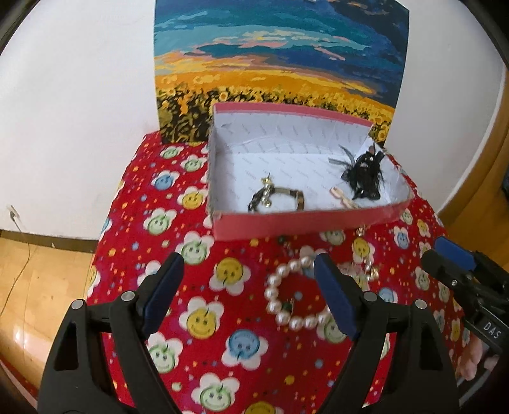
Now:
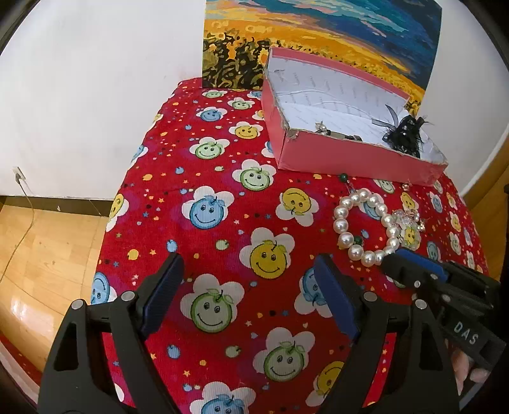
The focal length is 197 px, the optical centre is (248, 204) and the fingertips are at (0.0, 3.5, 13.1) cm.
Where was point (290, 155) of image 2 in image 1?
[221, 231]
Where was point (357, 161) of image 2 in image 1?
[293, 226]
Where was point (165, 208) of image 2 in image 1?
[125, 281]
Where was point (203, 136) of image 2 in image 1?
[155, 208]
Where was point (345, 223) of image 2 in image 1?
[275, 292]
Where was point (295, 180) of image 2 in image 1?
[230, 250]
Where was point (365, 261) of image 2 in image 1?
[292, 326]
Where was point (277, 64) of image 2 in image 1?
[223, 119]
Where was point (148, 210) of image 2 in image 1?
[114, 282]
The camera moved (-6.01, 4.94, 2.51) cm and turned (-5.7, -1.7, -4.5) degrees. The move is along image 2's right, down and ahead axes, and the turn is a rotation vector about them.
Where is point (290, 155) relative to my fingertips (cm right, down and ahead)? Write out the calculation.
Same point in image 1: (221, 231)
Lens distortion: small
Corrected for the turn = (221, 231) rotated by (5.7, 1.7, 4.5) degrees = (226, 209)
Shift in x = 226 - 290 = -64 px
Pixels from centre = 226 - 248 = -22 px
Depth = (focal length * move right - pixels from centre * move ahead) / shift = (197 * (-6.01) - (-22) * 2.51) / (-64) = (-1183.97 - (-55.22)) / (-64) = -1128.75 / (-64) = 17.6 cm
Right of the camera ~ 3.9 cm
Down from the camera ~ -4.5 cm
From the fingertips = (right, down, depth) - fingertips = (3.9, -4.5, 17.6) - (0.0, 3.5, 13.1) = (3.9, -8.0, 4.5) cm
Would closing now pinch that exact spot? no
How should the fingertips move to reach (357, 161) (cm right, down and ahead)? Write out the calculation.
Same point in image 1: (293, 226)
Lens distortion: too large to triangulate
Depth by eye ~ 17.6 cm
Right of the camera ~ 11.2 cm
Down from the camera ~ -4.3 cm
From the fingertips = (right, down, depth) - fingertips = (11.2, -4.3, 17.6) - (0.0, 3.5, 13.1) = (11.2, -7.8, 4.5) cm
Would closing now pinch that exact spot? no
